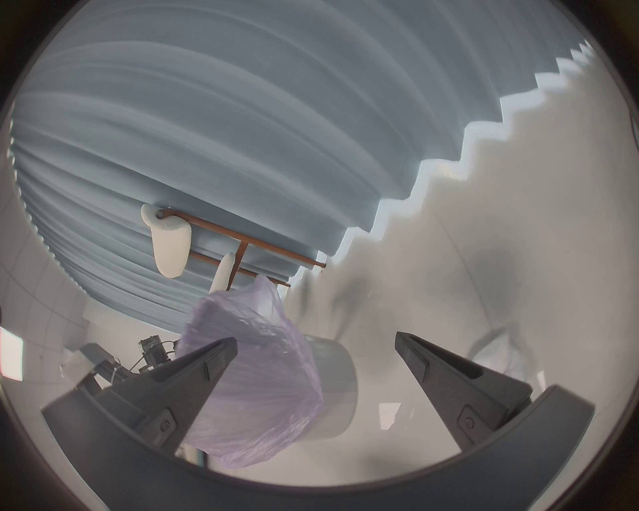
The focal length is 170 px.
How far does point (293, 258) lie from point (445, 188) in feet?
2.04

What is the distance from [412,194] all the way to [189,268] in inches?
44.74

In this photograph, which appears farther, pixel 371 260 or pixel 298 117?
pixel 371 260

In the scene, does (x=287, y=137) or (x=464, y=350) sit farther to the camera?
(x=287, y=137)

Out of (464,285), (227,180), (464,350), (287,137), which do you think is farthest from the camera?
(227,180)

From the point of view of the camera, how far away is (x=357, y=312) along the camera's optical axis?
56.9cm

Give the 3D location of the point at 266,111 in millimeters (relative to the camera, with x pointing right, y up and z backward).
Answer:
(-132, 368, -350)

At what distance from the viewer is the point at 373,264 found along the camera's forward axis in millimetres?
586

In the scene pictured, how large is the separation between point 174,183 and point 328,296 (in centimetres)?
71.4

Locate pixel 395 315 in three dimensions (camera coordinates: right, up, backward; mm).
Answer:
(219, -168, -450)

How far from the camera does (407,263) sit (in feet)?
1.56

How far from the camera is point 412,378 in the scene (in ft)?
1.10

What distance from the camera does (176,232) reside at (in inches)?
18.49

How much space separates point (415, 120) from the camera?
0.34 meters

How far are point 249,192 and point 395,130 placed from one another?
0.50m

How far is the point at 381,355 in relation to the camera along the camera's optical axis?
0.43 metres

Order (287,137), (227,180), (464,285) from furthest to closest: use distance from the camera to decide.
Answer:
(227,180), (287,137), (464,285)

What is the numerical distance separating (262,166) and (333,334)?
606 mm

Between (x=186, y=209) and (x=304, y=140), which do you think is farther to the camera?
(x=186, y=209)

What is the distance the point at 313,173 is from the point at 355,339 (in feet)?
1.76

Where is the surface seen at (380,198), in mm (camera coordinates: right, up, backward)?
(228, 215, -599)

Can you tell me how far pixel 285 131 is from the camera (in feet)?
1.35

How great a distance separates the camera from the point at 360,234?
2.282 ft
